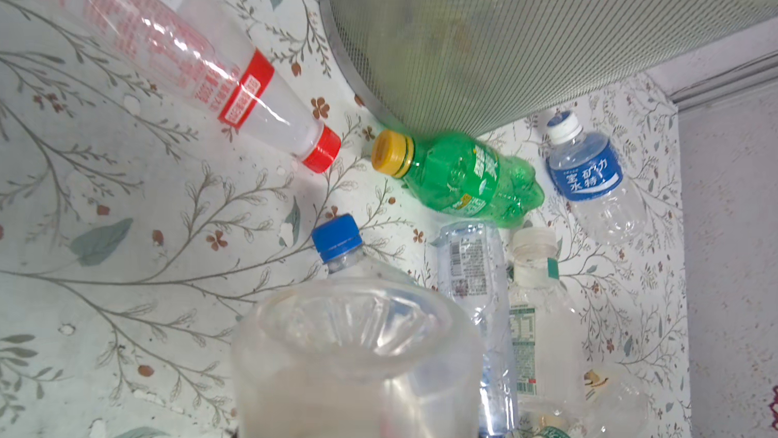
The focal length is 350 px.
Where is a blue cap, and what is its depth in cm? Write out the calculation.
Pixel: (335, 236)
Opposite edges: (316, 247), (357, 227)
Apparent size = √((357 − 316)² + (247 − 227)²) = 46 px
Actual size ≈ 2.8 cm
Distance = focal length × actual size / apparent size = 350 × 2.8 / 46 = 21.3 cm
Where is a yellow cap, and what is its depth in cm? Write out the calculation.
Pixel: (393, 150)
Opposite edges: (373, 147), (412, 160)
Apparent size = √((412 − 373)² + (160 − 147)²) = 41 px
Actual size ≈ 3.0 cm
Distance = focal length × actual size / apparent size = 350 × 3.0 / 41 = 25.6 cm
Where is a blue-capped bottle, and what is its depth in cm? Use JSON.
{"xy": [589, 178], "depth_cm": 37.6}
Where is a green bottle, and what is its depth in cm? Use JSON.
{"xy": [472, 182], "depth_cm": 26.5}
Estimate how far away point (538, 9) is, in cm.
16.7
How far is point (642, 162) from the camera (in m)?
0.527
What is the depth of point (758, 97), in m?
0.598
